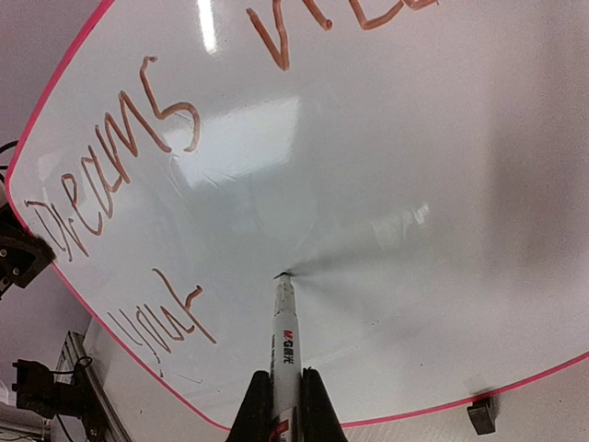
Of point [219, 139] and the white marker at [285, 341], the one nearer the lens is the white marker at [285, 341].
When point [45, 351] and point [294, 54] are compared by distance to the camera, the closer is point [294, 54].
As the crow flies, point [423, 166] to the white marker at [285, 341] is 8.0 centimeters.
